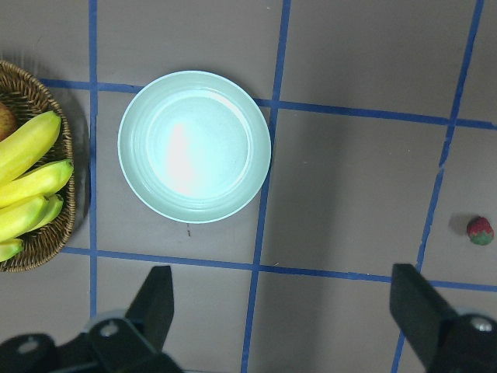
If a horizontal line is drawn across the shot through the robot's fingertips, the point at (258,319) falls below it.
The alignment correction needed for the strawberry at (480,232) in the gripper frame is 28.9 centimeters right and 9.4 centimeters down.
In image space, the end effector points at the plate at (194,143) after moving up.
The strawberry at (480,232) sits 44.7 centimeters from the gripper's fingertips.
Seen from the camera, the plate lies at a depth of 47.8 centimeters.
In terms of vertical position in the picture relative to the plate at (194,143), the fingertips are further down.
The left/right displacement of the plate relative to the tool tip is 9.8 centimeters left.
